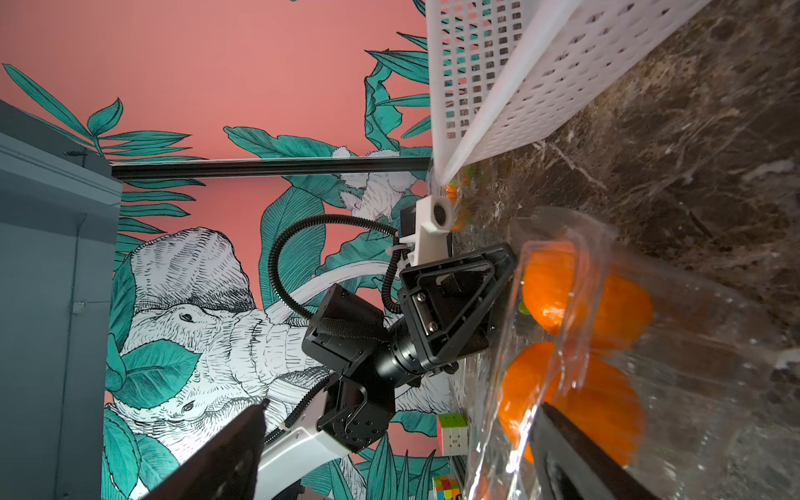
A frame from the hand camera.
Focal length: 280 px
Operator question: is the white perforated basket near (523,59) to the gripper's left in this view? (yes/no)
no
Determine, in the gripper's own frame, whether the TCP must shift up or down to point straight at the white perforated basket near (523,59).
up
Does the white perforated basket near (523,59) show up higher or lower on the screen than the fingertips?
higher
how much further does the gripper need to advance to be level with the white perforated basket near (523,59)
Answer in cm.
6.8 cm
